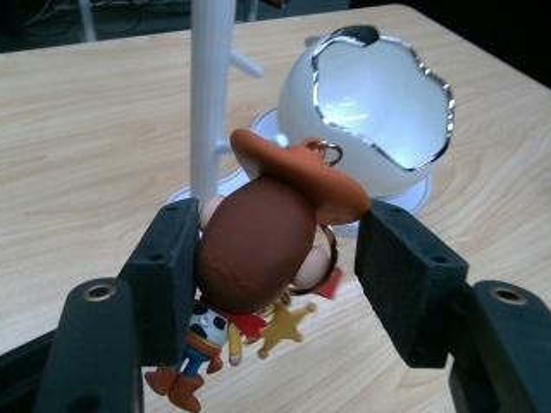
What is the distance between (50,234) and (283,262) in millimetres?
240

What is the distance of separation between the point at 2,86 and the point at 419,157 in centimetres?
38.9

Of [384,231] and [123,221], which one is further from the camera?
[123,221]

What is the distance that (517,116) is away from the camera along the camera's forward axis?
482 millimetres

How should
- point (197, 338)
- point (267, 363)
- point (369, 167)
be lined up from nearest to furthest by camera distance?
point (197, 338), point (267, 363), point (369, 167)

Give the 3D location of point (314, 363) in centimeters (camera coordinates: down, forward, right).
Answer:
(9.8, 23.4, 2.3)

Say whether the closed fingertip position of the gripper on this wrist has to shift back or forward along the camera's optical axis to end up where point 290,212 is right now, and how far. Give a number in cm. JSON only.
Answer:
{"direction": "back", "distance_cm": 3.4}

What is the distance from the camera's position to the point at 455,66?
54.5 centimetres

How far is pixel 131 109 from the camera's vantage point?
35.8 centimetres

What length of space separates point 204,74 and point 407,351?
0.508 ft

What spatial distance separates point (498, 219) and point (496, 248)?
3.7 centimetres

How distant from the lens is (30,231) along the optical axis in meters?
0.25

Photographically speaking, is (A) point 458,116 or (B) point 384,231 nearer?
(B) point 384,231

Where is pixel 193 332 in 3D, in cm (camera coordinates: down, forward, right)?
(2.6, 7.6, -1.7)

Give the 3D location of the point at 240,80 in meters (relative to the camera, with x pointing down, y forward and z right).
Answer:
(-0.145, 0.426, -0.041)

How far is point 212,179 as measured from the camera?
0.24m

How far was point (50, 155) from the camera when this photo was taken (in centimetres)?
30.0

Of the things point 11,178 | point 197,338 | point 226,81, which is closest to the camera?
point 197,338

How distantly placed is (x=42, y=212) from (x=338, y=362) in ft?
0.77

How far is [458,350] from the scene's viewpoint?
71mm

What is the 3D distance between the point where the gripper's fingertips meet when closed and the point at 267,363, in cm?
14.4

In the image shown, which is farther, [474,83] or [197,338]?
[474,83]

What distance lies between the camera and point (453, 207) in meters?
0.35

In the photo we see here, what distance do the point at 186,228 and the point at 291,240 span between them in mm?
22

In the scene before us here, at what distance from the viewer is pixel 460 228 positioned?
1.100 ft

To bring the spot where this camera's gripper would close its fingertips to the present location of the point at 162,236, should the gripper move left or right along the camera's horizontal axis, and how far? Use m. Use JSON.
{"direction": "left", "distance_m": 0.022}

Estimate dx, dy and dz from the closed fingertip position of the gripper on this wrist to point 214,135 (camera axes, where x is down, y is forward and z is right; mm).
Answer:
(-49, 98, -35)
